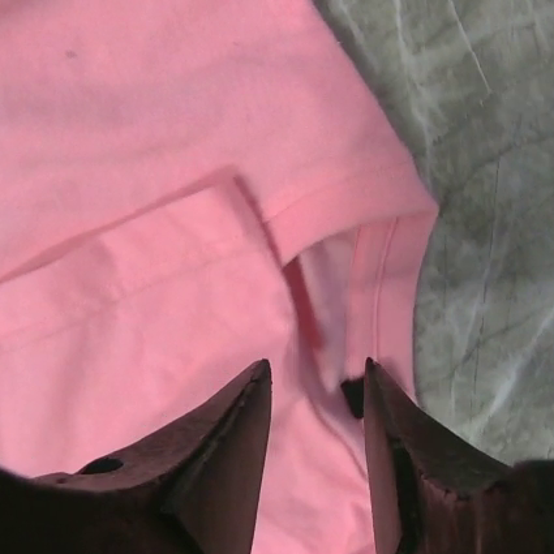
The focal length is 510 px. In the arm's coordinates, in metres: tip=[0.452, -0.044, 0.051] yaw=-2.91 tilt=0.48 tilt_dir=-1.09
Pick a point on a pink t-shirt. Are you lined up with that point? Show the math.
Pink t-shirt: at (102, 196)
Going straight down, the gripper lands at: (331, 325)
Offset right in the image ~ -0.077 m
Offset up in the image ~ 0.045 m
Image right, in the arm's axes = (cos(yaw), sin(yaw)) = (cos(-2.91), sin(-2.91)) = (-0.973, -0.230)
Image up, in the arm's axes = (-sin(yaw), cos(yaw)) = (0.230, -0.973)
Move = offset right * image right + offset up * image up = -0.077 * (-0.973, -0.230) + 0.045 * (0.230, -0.973) = (0.085, -0.026) m
New position = tip + move = (0.452, -0.044) + (0.085, -0.026) = (0.537, -0.070) m
Length of the move = sqrt(0.085**2 + (-0.026)**2) = 0.089 m
Lined up (within 0.02 m)? 0.089 >= 0.02, so no
